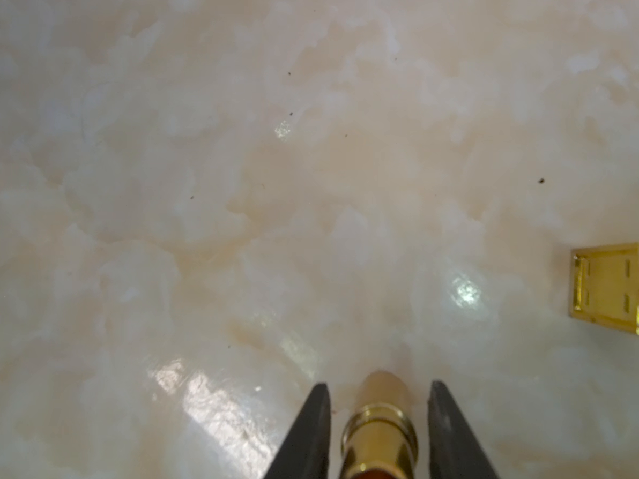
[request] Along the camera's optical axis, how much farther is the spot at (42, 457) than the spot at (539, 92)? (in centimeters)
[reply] ~2.8 cm
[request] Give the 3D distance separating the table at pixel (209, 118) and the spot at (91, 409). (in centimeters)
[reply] ~10.8 cm
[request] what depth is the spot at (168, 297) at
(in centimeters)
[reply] ~14.7 cm
